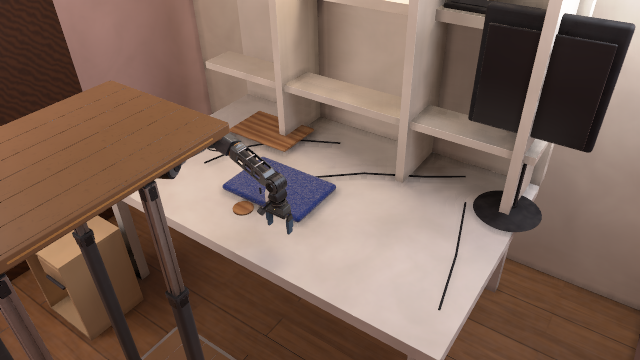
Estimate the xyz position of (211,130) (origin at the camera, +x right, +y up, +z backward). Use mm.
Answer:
(-317, 145, -1458)

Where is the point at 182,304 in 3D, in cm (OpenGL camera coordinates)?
(-43.9, -39.8, -159.4)

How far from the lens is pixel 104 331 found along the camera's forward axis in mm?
2676

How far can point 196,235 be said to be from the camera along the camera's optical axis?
223.7 centimetres

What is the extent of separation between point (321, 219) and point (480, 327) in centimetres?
109.5

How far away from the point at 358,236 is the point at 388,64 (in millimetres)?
961

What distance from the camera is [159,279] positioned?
297.2cm

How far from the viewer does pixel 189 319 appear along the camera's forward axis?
1654mm

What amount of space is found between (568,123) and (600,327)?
1336mm

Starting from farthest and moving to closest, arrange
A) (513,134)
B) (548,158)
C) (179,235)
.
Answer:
1. (179,235)
2. (548,158)
3. (513,134)

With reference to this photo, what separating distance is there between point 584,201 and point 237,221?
1.767 meters

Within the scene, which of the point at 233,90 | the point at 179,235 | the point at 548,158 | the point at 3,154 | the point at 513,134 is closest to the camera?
the point at 3,154

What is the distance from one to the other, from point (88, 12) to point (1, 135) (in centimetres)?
175.0

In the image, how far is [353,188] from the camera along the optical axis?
8.061 ft

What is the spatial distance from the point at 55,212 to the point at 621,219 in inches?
99.31

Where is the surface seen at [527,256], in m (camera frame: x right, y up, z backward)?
(1.227, -0.452, -2.950)

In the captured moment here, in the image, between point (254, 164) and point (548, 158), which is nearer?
point (254, 164)

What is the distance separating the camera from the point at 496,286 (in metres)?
2.801

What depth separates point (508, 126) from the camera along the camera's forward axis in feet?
6.691

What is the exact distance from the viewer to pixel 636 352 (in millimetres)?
2461

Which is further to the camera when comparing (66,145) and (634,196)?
(634,196)

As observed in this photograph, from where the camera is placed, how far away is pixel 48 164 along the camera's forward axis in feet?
4.364
